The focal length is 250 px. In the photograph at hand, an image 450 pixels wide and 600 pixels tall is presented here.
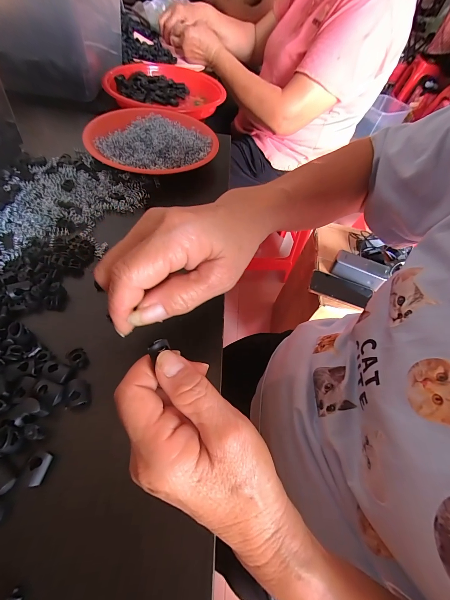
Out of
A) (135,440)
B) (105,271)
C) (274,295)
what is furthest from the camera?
(274,295)

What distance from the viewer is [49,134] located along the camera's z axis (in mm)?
422

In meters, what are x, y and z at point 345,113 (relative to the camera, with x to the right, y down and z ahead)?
(0.338, -0.523, 0.703)

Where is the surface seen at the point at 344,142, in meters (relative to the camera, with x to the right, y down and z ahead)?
(0.371, -0.488, 0.779)

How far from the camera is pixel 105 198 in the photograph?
1.071 feet

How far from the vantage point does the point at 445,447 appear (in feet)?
0.487

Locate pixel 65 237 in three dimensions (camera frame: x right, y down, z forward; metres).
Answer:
(-0.182, -0.071, 0.285)

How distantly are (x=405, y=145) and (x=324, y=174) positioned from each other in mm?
79

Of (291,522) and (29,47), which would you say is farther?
(29,47)

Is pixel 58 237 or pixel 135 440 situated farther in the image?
pixel 58 237

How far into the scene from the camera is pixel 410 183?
0.236 meters

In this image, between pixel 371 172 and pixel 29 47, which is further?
pixel 29 47

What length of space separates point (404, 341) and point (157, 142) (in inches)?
15.57

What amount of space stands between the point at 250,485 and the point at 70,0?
655 mm

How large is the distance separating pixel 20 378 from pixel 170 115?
46.0 cm

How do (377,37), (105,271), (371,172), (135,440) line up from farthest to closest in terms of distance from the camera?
(377,37) → (371,172) → (105,271) → (135,440)

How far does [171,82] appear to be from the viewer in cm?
55.3

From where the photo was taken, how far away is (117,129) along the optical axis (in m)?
0.407

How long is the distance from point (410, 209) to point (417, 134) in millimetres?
69

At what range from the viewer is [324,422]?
0.236 metres

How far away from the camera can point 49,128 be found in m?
0.433

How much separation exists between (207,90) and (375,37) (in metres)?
0.384

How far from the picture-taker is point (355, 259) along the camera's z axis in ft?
2.115
